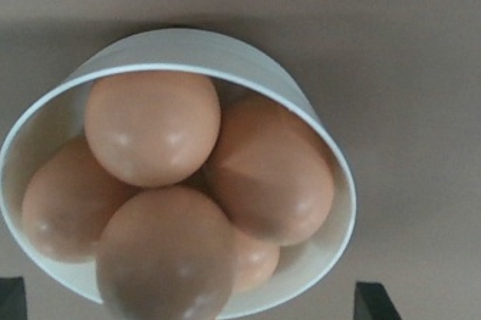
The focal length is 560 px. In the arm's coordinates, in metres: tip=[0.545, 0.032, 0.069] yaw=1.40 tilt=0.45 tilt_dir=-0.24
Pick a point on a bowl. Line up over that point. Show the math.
Bowl: pixel (236, 65)
Spot straight below the gripper: (195, 294)
Offset right in the image ≈ 0.012 m
Offset up in the image ≈ 0.057 m
Image right, in the arm's axes = (cos(yaw), sin(yaw)) = (cos(1.40), sin(1.40)) = (0.170, 0.985)
Image up, in the arm's axes = (-sin(yaw), cos(yaw)) = (-0.985, 0.170)
Move = offset right · image right + offset up · image up = 0.012 · (0.170, 0.985) + 0.057 · (-0.985, 0.170) = (-0.054, 0.022) m
New position = tip + move = (0.545, 0.032) + (-0.054, 0.022) = (0.491, 0.054) m
Length of the move = √((-0.054)² + 0.022²) = 0.058 m
Lined up to begin with (within 0.02 m)? 0.058 ≥ 0.02, so no
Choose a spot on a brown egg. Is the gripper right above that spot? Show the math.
Brown egg: pixel (150, 119)
Spot straight below the gripper: (195, 294)
Offset right in the image ≈ -0.012 m
Offset up in the image ≈ 0.049 m
Image right, in the arm's axes = (cos(yaw), sin(yaw)) = (cos(1.40), sin(1.40)) = (0.170, 0.985)
Image up, in the arm's axes = (-sin(yaw), cos(yaw)) = (-0.985, 0.170)
Move = offset right · image right + offset up · image up = -0.012 · (0.170, 0.985) + 0.049 · (-0.985, 0.170) = (-0.050, -0.003) m
New position = tip + move = (0.545, 0.032) + (-0.050, -0.003) = (0.495, 0.029) m
Length of the move = √((-0.050)² + (-0.003)²) = 0.050 m
Lined up (within 0.02 m)? 0.050 ≥ 0.02, so no
